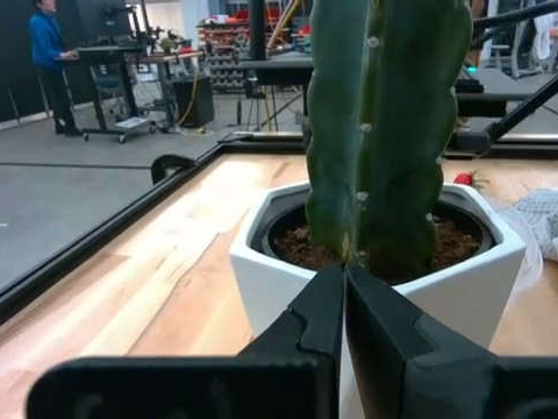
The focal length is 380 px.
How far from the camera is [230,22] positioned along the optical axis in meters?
4.475

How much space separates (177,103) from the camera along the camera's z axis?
405.2 cm

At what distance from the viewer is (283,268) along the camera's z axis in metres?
0.160

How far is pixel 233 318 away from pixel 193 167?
404 millimetres

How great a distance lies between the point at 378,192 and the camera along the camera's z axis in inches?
6.41

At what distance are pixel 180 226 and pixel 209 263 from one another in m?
0.111

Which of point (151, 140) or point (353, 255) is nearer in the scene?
point (353, 255)

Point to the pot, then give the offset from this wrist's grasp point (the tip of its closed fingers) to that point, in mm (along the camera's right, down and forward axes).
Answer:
(281,268), offset (-17, 5, 52)

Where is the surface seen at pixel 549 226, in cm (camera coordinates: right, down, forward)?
(30.5, 1.9, 40.0)

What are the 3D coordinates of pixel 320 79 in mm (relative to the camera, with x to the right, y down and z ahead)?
(19, -59, 170)

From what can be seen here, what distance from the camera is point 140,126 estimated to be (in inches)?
158.15

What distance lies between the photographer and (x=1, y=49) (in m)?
4.187

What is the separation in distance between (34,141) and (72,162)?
117.1 centimetres

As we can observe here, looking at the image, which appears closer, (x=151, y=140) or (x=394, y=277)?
(x=394, y=277)

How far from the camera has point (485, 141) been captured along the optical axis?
364 millimetres

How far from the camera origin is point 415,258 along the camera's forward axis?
17.3 cm

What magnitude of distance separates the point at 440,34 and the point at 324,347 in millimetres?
129

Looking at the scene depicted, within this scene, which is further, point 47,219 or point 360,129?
point 47,219
